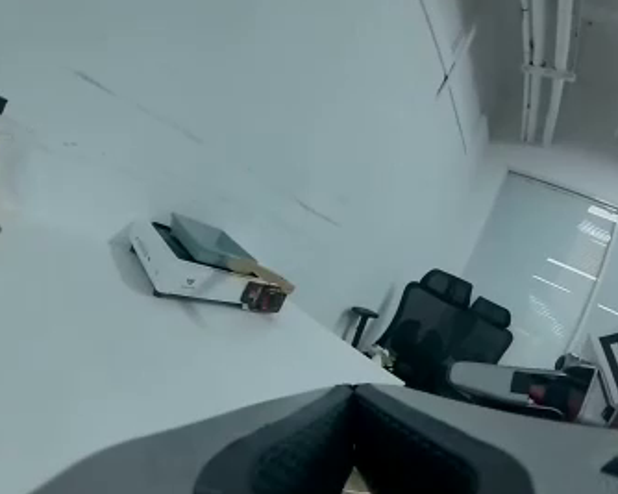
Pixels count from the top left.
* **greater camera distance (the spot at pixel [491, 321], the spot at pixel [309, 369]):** spot at pixel [491, 321]
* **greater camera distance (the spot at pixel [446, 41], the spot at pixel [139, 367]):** spot at pixel [446, 41]
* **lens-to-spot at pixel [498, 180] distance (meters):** 2.233
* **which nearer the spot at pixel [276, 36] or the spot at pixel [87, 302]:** spot at pixel [87, 302]
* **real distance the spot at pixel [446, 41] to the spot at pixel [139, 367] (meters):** 1.870
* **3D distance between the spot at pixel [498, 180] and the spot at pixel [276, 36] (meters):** 2.417
